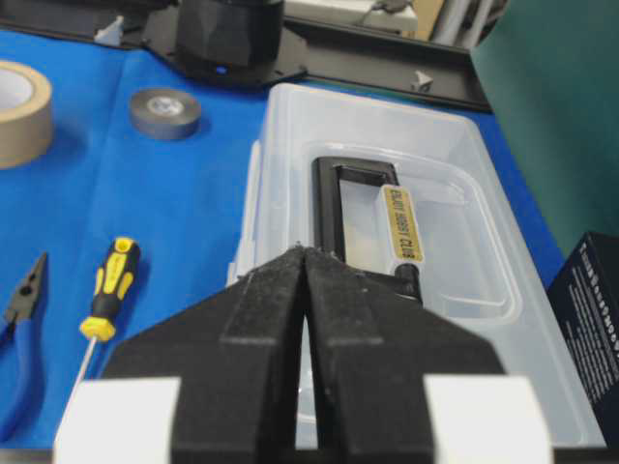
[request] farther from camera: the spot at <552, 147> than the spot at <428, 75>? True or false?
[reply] False
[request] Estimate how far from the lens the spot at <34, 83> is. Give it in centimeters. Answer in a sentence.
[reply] The spot at <34, 83> lies at roughly 54.8 cm from the camera.
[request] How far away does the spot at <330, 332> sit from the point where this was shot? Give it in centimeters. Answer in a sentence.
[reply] In this image, the depth of the spot at <330, 332> is roughly 10.0 cm.
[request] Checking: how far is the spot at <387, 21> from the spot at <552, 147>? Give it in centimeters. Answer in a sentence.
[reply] The actual distance between the spot at <387, 21> and the spot at <552, 147> is close to 55.1 cm.
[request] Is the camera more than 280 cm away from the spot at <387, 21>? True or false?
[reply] False
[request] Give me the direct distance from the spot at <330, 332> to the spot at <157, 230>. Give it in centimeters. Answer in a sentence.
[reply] The distance from the spot at <330, 332> to the spot at <157, 230> is 43.2 cm.
